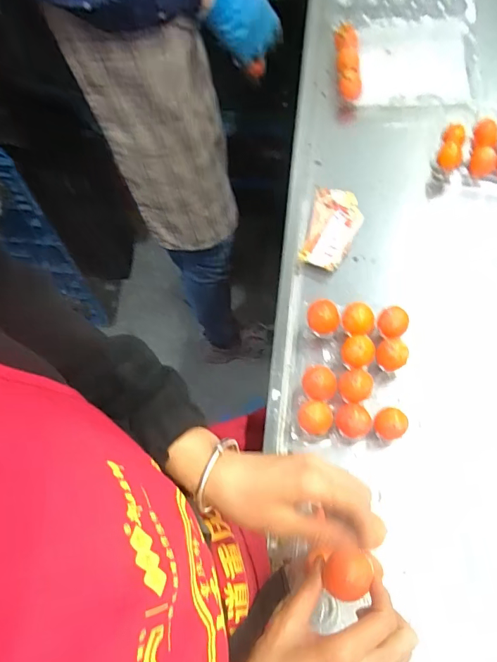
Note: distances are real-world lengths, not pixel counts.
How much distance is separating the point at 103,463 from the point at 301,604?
0.636ft

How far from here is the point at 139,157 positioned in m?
0.89

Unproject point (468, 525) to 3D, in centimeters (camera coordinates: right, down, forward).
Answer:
(28.7, 25.4, 47.1)

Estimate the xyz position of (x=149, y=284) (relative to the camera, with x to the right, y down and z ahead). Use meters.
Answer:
(-0.322, -0.115, 1.740)

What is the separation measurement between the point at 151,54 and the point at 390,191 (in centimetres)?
38.0

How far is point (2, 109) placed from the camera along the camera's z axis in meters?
1.18

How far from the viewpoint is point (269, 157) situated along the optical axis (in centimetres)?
158.3

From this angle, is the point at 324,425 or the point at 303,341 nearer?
the point at 324,425

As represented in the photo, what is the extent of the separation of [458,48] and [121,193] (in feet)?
3.42

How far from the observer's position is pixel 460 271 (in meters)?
0.61

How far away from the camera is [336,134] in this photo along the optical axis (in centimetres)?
79.7

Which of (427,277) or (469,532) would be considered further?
(427,277)

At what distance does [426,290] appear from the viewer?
619 millimetres

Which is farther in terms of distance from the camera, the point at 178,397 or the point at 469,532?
the point at 469,532

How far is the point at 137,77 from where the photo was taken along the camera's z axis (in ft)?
2.54

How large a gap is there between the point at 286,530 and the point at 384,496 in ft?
0.85

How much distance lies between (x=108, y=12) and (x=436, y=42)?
1.746 ft

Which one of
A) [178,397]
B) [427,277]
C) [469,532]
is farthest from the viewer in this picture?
[427,277]

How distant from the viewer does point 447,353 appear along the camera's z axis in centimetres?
58.1

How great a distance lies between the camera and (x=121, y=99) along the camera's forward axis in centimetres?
80.3

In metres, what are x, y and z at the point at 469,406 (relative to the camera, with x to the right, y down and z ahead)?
(0.313, 0.110, 0.549)

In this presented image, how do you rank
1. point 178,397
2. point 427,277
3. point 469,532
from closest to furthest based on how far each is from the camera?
point 178,397 < point 469,532 < point 427,277

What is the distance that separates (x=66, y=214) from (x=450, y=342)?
142.6 centimetres
